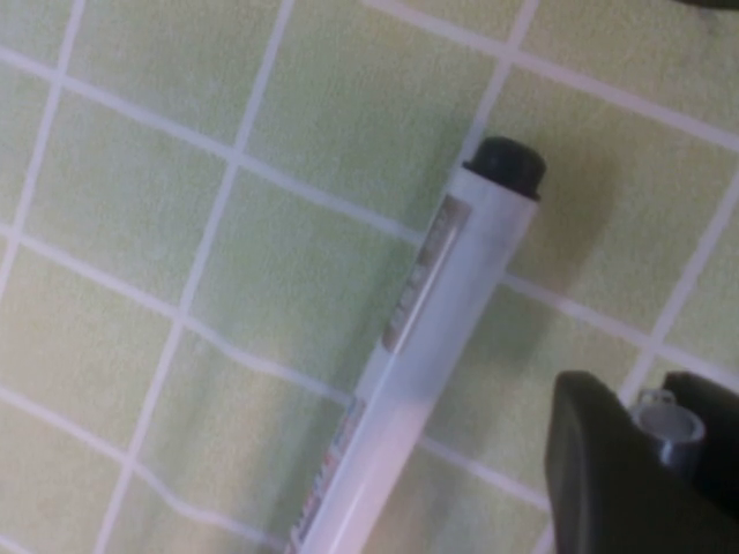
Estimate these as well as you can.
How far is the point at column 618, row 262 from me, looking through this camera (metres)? Close to 0.145 metres.
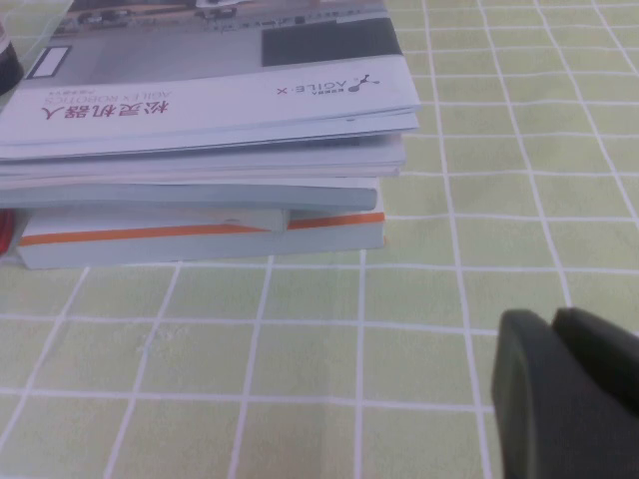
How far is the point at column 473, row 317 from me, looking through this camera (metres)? Close to 0.278 metres.
